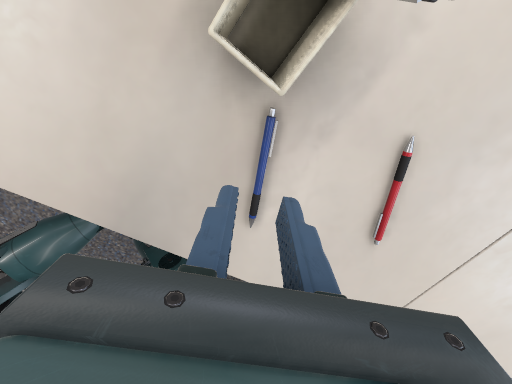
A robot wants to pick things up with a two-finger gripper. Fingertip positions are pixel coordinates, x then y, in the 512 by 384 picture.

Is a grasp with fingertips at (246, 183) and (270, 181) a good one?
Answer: Yes

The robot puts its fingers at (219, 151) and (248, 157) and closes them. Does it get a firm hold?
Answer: No

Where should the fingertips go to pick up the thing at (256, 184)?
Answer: [[245, 171], [274, 175]]

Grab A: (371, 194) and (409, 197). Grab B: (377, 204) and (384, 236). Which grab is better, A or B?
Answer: A

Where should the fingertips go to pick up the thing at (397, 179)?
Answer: [[377, 195], [403, 195]]

